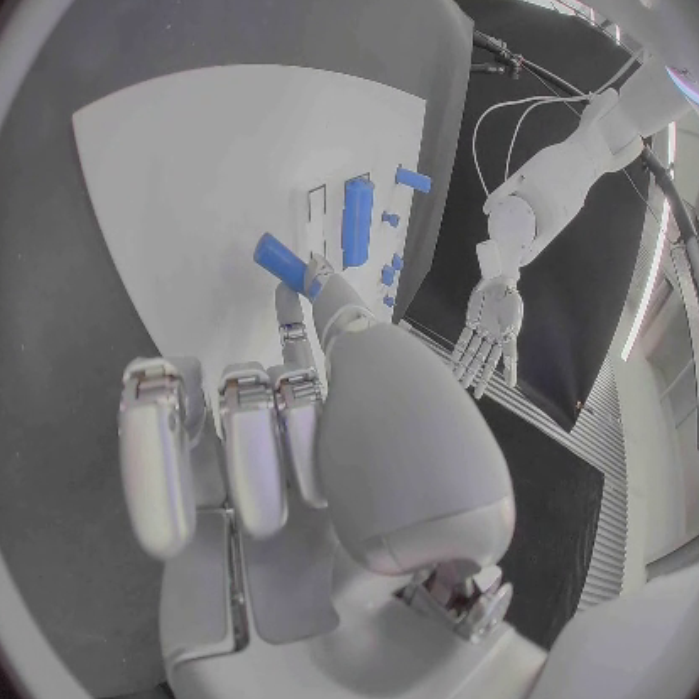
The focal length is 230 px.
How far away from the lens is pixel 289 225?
0.480 ft

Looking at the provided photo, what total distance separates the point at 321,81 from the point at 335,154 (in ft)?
0.16

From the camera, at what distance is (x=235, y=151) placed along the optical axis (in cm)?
9.3

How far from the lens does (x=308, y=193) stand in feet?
0.48

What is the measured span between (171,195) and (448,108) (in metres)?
0.55

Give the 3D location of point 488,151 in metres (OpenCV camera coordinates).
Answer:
(0.478, -0.544, 0.576)

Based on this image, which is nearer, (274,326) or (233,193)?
(233,193)

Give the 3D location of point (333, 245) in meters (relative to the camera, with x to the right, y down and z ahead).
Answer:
(-0.015, -0.076, 0.199)

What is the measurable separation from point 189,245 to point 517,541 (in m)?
1.12

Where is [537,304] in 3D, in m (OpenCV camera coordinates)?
(0.825, -0.149, 0.786)

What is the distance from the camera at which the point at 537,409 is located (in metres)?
0.95

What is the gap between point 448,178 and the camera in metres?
0.59

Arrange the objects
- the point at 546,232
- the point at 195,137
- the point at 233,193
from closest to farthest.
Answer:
the point at 195,137, the point at 233,193, the point at 546,232

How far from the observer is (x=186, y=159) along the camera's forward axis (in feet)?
0.24

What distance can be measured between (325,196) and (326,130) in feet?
0.14

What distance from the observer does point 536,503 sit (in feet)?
2.24

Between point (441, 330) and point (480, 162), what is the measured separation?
25.21 inches

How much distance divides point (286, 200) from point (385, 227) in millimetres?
182

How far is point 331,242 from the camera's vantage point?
0.20 meters

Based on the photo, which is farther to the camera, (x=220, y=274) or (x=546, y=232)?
(x=546, y=232)

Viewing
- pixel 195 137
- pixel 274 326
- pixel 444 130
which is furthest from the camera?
pixel 444 130

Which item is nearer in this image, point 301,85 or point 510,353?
point 301,85

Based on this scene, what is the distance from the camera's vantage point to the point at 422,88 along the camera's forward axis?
0.23m
